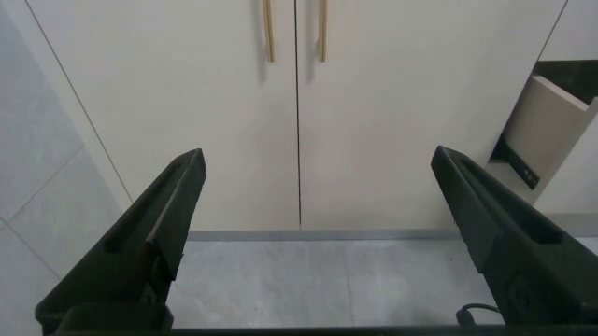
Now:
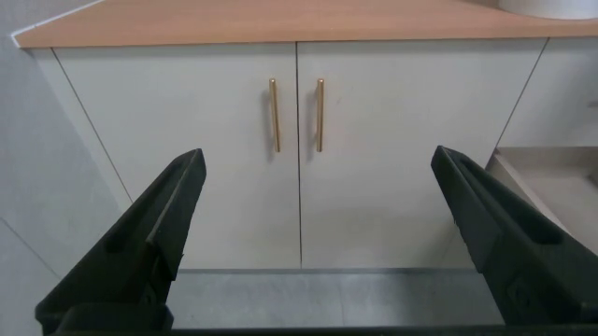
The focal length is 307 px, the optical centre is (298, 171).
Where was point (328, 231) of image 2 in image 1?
[331, 180]
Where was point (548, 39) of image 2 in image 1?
out of view
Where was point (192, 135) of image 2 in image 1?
[168, 44]
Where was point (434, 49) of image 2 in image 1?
out of view
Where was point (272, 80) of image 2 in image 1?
out of view
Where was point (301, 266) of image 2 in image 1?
[300, 228]
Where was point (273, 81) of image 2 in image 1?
out of view
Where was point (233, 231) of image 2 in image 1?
[221, 180]
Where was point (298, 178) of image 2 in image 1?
[296, 107]
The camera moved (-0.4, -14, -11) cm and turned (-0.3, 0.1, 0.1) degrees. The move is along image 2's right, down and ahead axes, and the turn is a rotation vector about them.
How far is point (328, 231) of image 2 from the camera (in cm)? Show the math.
Match in image 1: (331, 180)
Lens distortion: small
With the camera's turn undone = (331, 180) rotated by (0.3, -0.1, -0.1) degrees = (330, 178)
Disparity in y = 178 - 231 = -53 px
Pixels from centre = 178 - 171 = 7 px
Depth = (focal length * move down - pixels from centre * move ahead) / disparity = (307 * (-14) - 7 * (-11)) / (-53) = (-4298 - (-77)) / (-53) = -4221 / (-53) = 79.6 cm
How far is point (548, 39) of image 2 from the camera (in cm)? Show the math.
Match in image 1: out of view, so can't triangulate
Depth: about 48.5 cm
